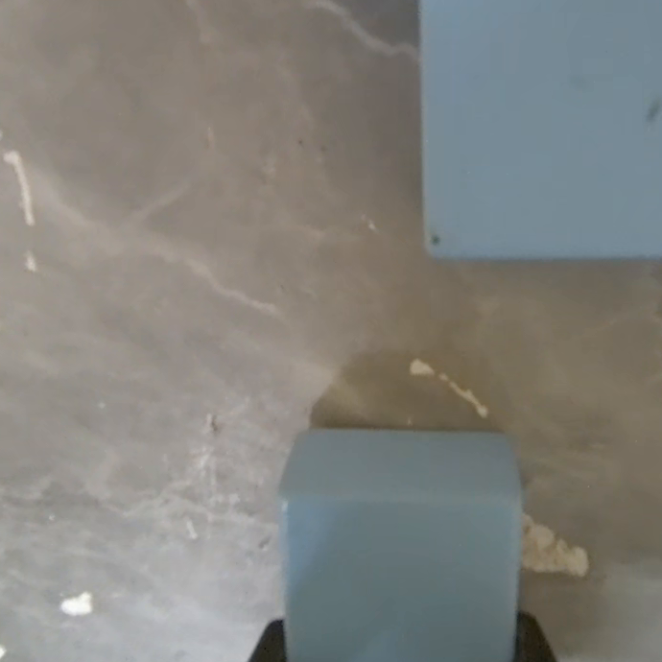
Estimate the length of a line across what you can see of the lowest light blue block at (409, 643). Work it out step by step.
True span ~ 2.7 cm
Opposite edges: (287, 643), (513, 643)
Span in the image = 513 - 287 = 226 px
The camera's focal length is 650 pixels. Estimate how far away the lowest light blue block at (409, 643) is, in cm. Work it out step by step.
Distance from the camera = focal length * true span / span in the image = 650 * 2.7 / 226 = 7.8 cm
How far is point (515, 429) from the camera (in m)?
0.087
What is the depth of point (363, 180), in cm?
7.9
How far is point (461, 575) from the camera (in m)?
0.075
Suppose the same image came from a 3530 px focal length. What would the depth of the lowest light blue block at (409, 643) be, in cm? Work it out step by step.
Distance from the camera = focal length * true span / span in the image = 3530 * 2.7 / 226 = 42.2 cm
